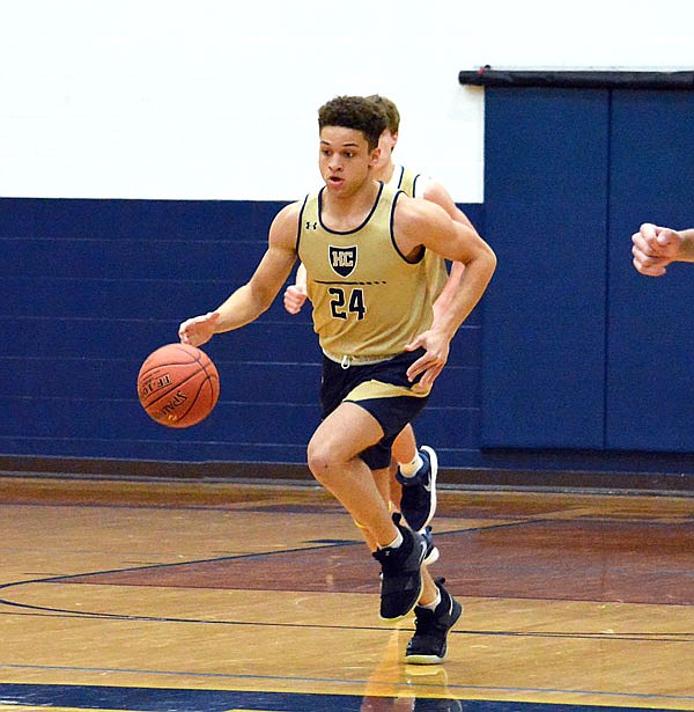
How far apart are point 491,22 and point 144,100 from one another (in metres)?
2.49

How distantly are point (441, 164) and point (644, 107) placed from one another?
53.8 inches

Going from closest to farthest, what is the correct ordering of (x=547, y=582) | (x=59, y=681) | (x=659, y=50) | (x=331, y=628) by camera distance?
(x=59, y=681) < (x=331, y=628) < (x=547, y=582) < (x=659, y=50)

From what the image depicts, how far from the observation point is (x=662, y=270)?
9.41m

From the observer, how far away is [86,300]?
23.9 metres

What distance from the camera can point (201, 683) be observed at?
10.1 m

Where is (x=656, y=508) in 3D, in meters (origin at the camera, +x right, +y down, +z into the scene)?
(1.81, 0.89, 20.95)

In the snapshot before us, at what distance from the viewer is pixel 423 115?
22687 millimetres

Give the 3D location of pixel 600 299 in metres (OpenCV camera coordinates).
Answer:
(1.58, -0.35, 22.39)

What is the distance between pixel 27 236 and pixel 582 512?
5.16m

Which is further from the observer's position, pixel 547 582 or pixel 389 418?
pixel 547 582

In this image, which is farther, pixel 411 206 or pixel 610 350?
pixel 610 350

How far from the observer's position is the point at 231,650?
11297 millimetres

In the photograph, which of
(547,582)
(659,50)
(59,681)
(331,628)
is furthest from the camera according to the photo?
(659,50)

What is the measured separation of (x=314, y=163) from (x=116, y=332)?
6.10 feet

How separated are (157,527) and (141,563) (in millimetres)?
2915

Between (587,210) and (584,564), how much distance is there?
6664mm

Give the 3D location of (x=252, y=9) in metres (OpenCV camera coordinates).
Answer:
(-0.61, -2.24, 23.20)

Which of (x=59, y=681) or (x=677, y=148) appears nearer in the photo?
(x=59, y=681)

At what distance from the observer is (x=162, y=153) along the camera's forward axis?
77.0 feet

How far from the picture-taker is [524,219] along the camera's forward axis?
22578 mm

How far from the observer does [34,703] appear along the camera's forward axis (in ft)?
30.8

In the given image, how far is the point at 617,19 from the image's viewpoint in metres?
22.2
